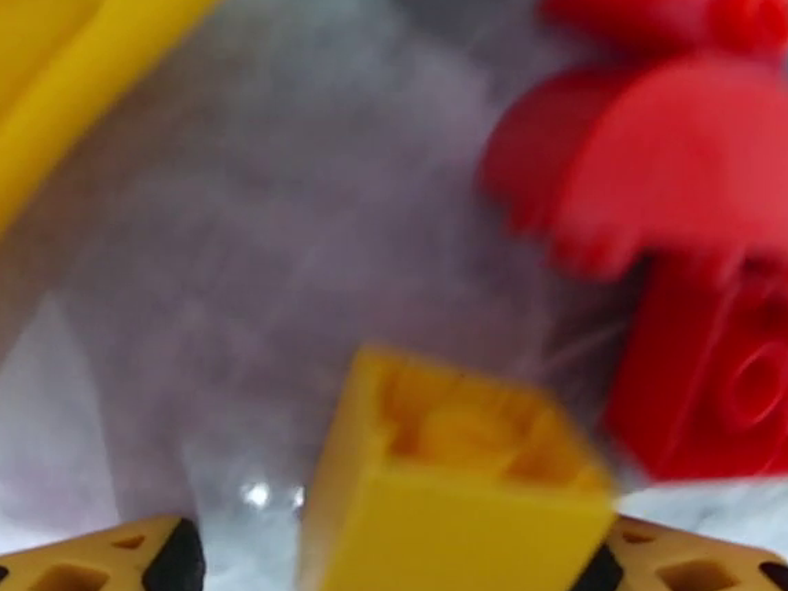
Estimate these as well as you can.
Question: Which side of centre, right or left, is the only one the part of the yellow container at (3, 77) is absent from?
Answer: right

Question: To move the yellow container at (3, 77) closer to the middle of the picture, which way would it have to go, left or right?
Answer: right

